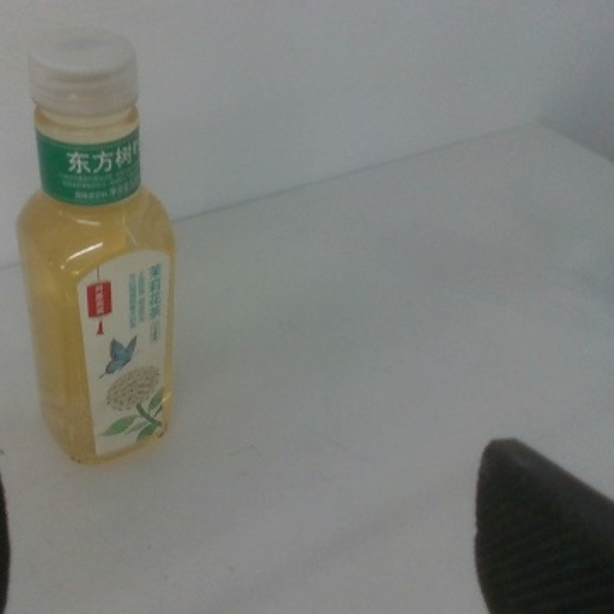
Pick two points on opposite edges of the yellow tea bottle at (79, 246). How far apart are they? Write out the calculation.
Real size ≈ 6.6 cm
Opposite edges: (21, 255), (173, 233)
Size in pixels = √((173 − 21)² + (255 − 233)²) = 154 px
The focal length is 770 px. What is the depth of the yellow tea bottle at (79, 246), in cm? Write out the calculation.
Depth = focal length × real size ÷ size in pixels = 770 × 6.6 ÷ 154 = 33.0 cm
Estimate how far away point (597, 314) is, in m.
0.504
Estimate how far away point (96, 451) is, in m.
0.391
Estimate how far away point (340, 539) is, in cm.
37.3
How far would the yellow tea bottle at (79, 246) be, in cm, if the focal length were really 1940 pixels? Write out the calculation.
Depth = focal length × real size ÷ size in pixels = 1940 × 6.6 ÷ 154 = 83.1 cm
